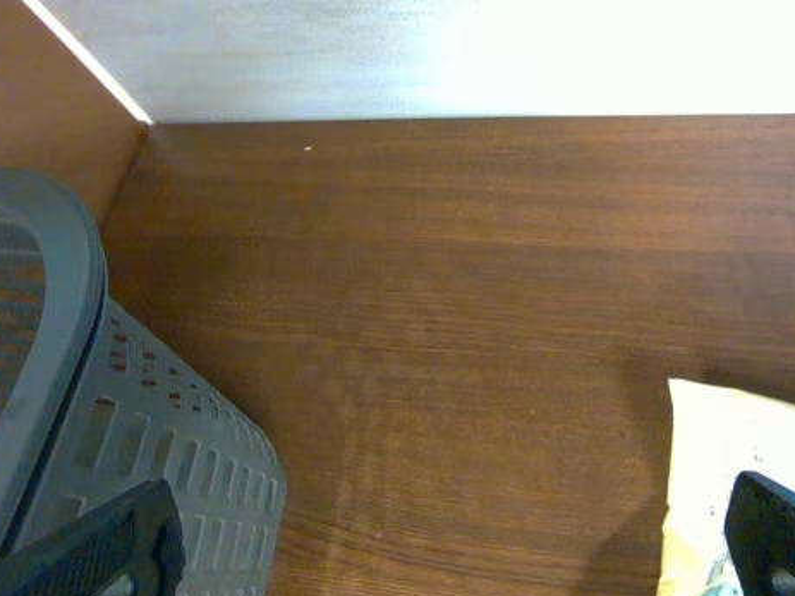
Tell me the sideways distance I'd have to cover to line up with the grey perforated plastic basket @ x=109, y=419.

Left 5.5 inches.

Moving forward 6.6 inches along where it's aimed, does the hand stay short of the grey perforated plastic basket? (yes/no)

No.

